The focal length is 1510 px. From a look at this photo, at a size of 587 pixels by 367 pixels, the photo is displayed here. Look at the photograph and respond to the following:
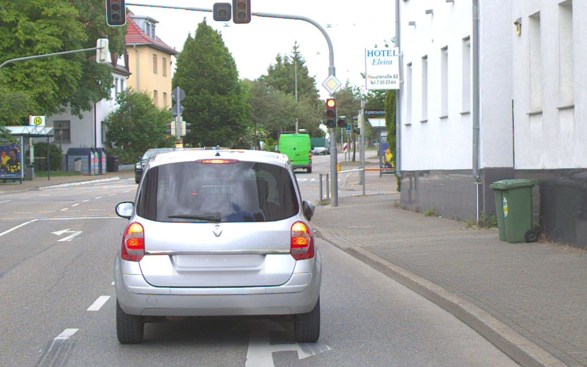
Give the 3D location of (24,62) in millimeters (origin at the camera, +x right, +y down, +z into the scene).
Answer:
(-11801, -5286, 65954)

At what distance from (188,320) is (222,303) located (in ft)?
0.99

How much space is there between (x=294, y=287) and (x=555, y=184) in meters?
11.9

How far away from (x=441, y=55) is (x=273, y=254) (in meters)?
21.5

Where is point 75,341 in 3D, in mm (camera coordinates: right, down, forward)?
(-1812, 1306, 12507)

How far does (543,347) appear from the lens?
11.3 meters

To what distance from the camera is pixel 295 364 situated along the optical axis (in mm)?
11153

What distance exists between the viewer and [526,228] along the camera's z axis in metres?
22.3

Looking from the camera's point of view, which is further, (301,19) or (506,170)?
(301,19)

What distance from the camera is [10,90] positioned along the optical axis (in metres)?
69.1

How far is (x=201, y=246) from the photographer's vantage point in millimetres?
11436

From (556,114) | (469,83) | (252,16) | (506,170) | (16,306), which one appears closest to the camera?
(16,306)

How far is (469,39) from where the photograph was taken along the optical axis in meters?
29.4

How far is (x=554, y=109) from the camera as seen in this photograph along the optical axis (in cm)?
2306

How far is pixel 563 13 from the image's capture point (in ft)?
71.3

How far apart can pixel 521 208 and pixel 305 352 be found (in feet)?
36.2

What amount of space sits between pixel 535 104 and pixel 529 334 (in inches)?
470

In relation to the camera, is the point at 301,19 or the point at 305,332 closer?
the point at 305,332

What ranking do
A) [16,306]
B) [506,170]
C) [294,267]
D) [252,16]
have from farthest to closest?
[252,16] → [506,170] → [16,306] → [294,267]

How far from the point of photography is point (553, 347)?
11.3m

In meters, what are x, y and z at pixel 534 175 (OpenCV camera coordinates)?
(3.81, -0.13, 23.86)

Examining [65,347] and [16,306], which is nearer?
[65,347]

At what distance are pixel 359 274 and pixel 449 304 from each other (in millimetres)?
4620
